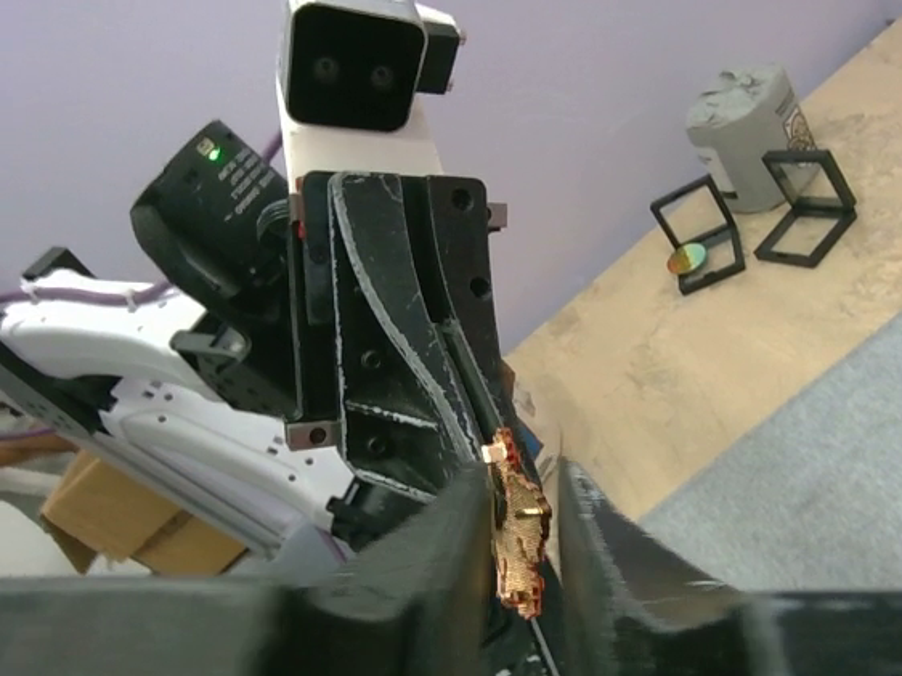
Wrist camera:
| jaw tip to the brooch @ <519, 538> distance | 16 millimeters |
